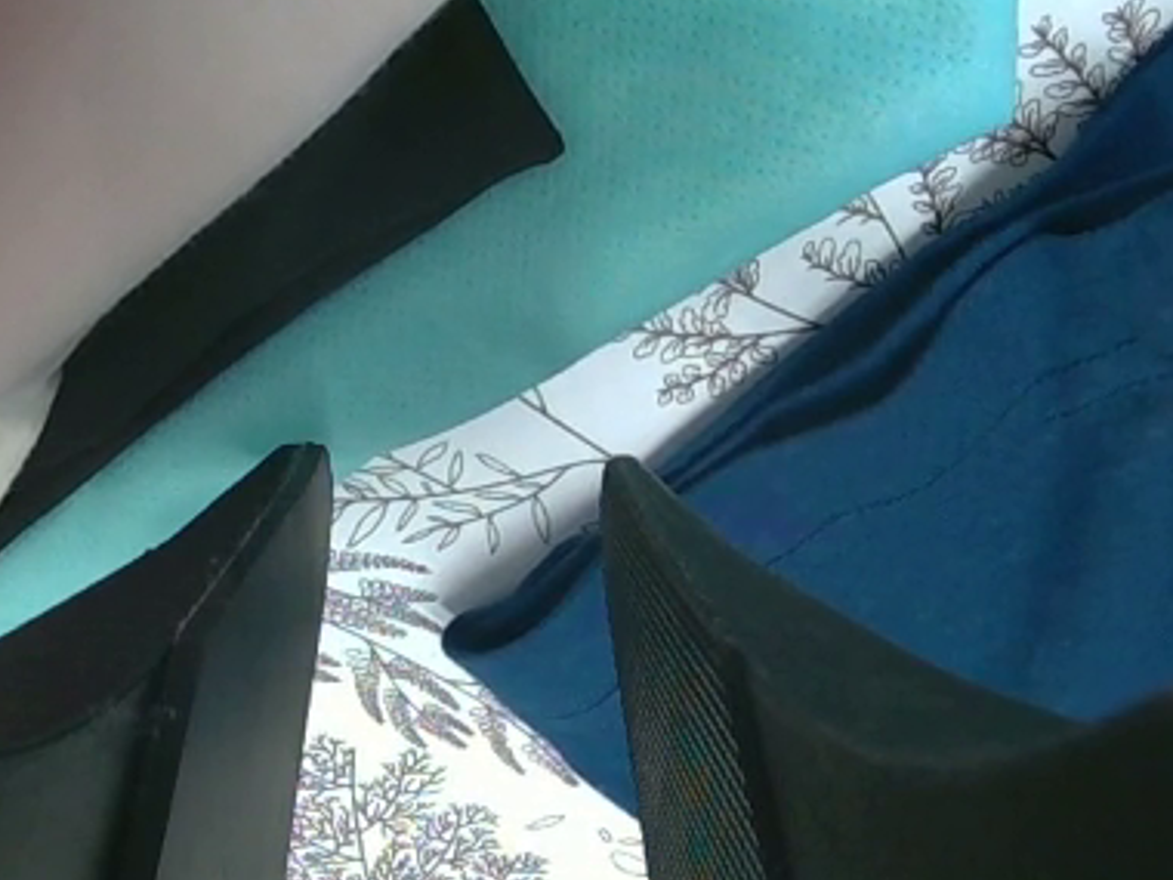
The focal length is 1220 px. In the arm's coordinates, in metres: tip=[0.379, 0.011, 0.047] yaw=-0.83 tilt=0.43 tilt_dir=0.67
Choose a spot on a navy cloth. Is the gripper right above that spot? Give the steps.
Navy cloth: pixel (1140, 443)
Going straight down, the gripper lands at: (453, 431)
Error right in the picture ≈ 0.094 m
Error up in the picture ≈ -0.004 m
Picture right, in the arm's axes = (cos(yaw), sin(yaw)) = (cos(-0.83), sin(-0.83)) = (0.675, -0.738)
Picture up, in the arm's axes = (-sin(yaw), cos(yaw)) = (0.738, 0.675)
Move = error right · picture right + error up · picture up = 0.094 · (0.675, -0.738) + (-0.004) · (0.738, 0.675) = (0.060, -0.072) m
New position = tip + move = (0.379, 0.011) + (0.060, -0.072) = (0.439, -0.061) m
Length of the move = √(0.060² + (-0.072)²) = 0.094 m
Lined up (within 0.02 m)? 0.094 ≥ 0.02, so no
